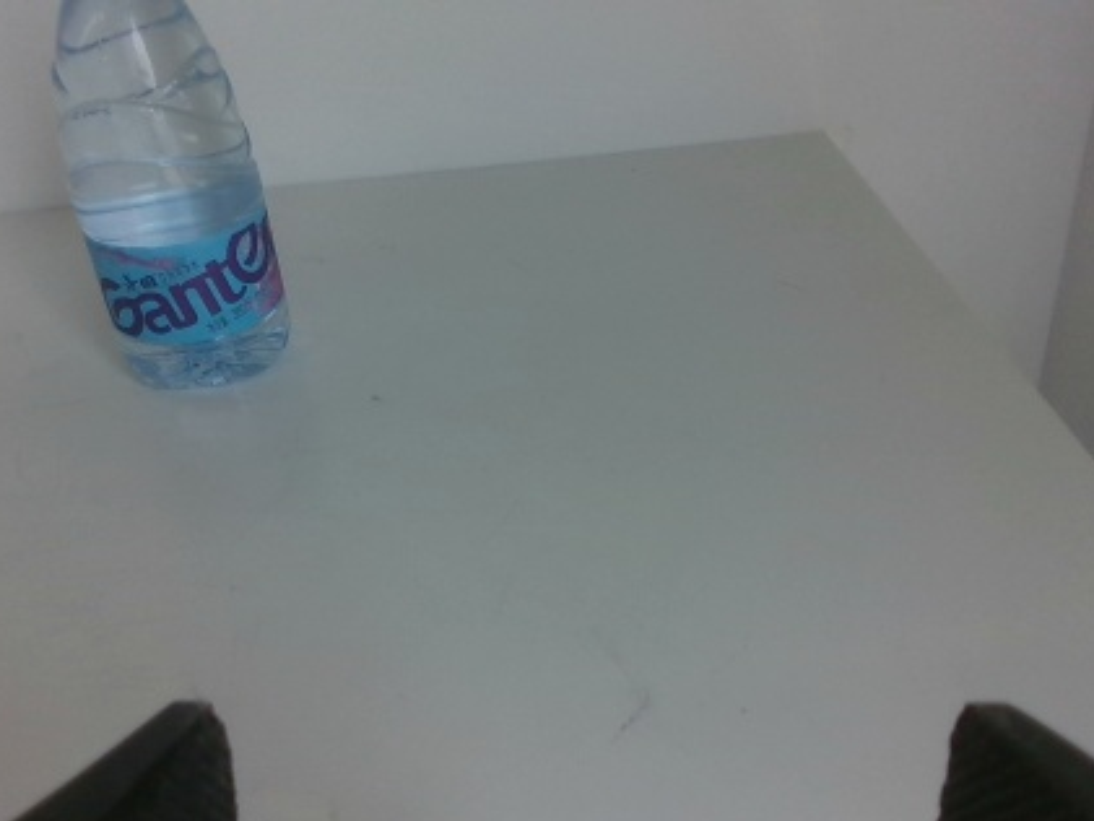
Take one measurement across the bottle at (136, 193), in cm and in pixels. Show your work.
Actual size ≈ 6.6 cm
Endpoints: (72, 208), (255, 168)
Apparent size = √((255 − 72)² + (208 − 168)²) = 187 px
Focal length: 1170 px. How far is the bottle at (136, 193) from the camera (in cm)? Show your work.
Depth = focal length × actual size ÷ apparent size = 1170 × 6.6 ÷ 187 = 41.3 cm
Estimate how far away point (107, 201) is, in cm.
41.4
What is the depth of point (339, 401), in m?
0.450
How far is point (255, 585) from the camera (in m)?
0.360
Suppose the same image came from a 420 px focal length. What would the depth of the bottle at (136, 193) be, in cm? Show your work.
Depth = focal length × actual size ÷ apparent size = 420 × 6.6 ÷ 187 = 14.8 cm
